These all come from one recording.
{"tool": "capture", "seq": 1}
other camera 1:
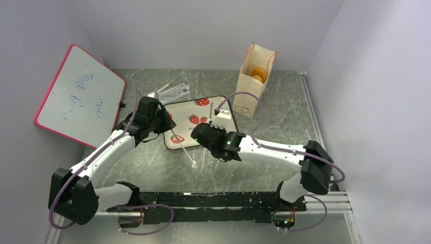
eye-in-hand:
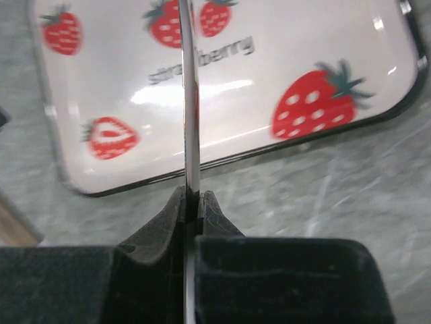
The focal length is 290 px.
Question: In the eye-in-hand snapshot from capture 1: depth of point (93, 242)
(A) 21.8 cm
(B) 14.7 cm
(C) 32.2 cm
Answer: C

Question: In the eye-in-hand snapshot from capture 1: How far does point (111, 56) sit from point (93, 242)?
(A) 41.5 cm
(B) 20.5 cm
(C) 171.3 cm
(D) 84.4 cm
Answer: B

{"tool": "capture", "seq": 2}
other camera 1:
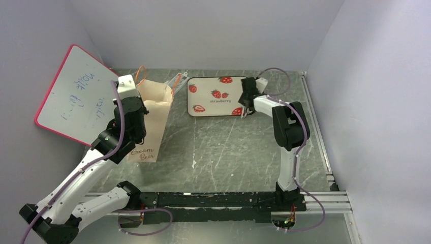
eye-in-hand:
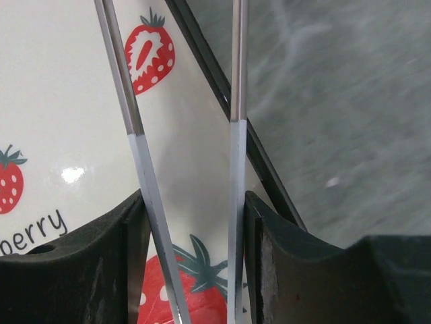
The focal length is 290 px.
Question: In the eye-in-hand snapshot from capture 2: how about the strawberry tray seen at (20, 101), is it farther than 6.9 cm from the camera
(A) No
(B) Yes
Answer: B

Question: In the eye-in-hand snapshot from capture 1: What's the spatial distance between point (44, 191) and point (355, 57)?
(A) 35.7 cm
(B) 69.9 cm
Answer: A

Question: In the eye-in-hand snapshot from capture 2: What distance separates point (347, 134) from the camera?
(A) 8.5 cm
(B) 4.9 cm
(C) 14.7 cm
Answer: C

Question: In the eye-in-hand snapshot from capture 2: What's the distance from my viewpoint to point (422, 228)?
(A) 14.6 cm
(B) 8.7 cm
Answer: A

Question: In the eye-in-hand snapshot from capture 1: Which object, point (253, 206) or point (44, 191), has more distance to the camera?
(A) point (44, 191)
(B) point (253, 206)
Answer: A

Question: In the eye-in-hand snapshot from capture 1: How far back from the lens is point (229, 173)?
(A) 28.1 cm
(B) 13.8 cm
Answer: A

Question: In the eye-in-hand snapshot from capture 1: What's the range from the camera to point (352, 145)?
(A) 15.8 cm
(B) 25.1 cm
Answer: B

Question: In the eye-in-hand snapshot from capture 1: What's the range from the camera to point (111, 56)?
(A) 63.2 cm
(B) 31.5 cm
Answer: B

